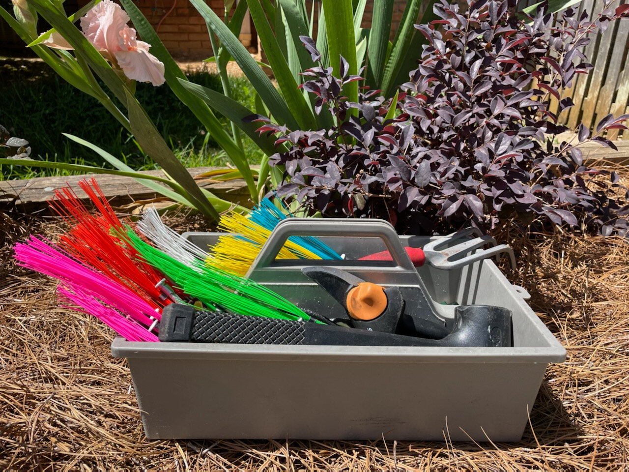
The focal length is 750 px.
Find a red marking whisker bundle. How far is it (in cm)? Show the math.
Pixel: (105, 243)
Endpoints: (58, 190), (160, 306)
Span in the image = √((160 - 58)² + (306 - 190)²) = 154 px
Real span ≈ 14.8 cm
Distance from the camera = focal length × real span / span in the image = 750 × 14.8 / 154 = 72.1 cm
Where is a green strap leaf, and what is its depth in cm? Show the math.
Pixel: (165, 156)
Endpoints: (125, 89), (215, 220)
Span in the image = √((215 - 125)² + (220 - 89)²) = 159 px
Real span ≈ 18.7 cm
Distance from the camera = focal length × real span / span in the image = 750 × 18.7 / 159 = 88.2 cm
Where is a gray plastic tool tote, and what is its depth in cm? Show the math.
Pixel: (350, 369)
Endpoints: (133, 379), (564, 350)
Span in the image = √((564 - 133)² + (379 - 350)²) = 432 px
Real span ≈ 36.7 cm
Distance from the camera = focal length × real span / span in the image = 750 × 36.7 / 432 = 63.7 cm
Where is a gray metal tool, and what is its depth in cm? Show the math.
Pixel: (464, 249)
Endpoints: (424, 251), (510, 247)
Span in the image = √((510 - 424)² + (251 - 247)²) = 86 px
Real span ≈ 8.8 cm
Distance from the camera = focal length × real span / span in the image = 750 × 8.8 / 86 = 76.7 cm
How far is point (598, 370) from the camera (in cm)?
76.5
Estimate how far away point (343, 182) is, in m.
0.84
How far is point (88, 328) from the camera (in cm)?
84.2
